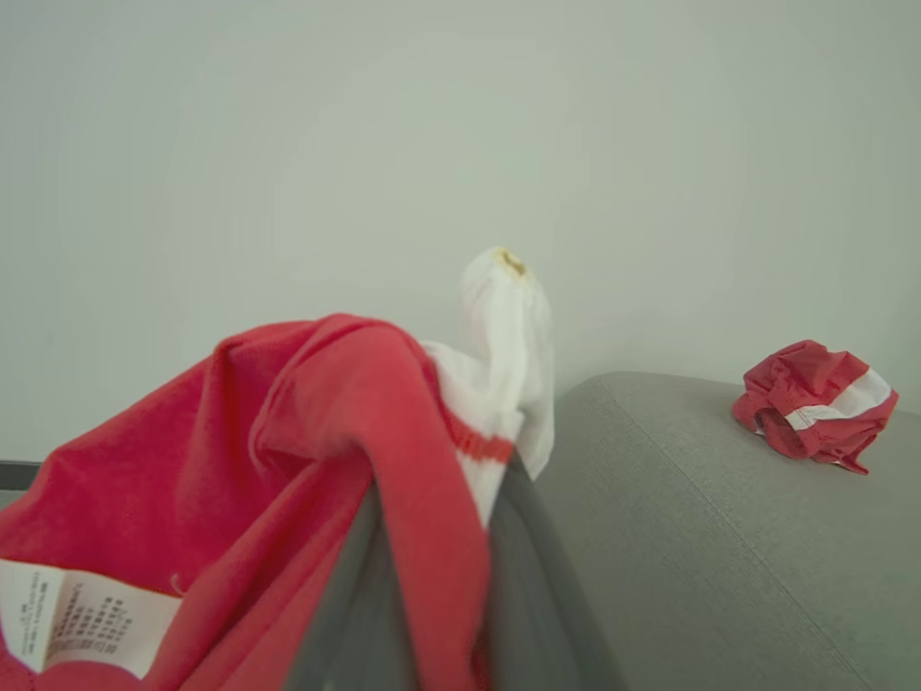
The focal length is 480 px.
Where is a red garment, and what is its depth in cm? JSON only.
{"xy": [814, 403], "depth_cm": 50.8}
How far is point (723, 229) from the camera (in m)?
0.658
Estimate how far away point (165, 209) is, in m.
0.469
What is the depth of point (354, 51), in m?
0.435
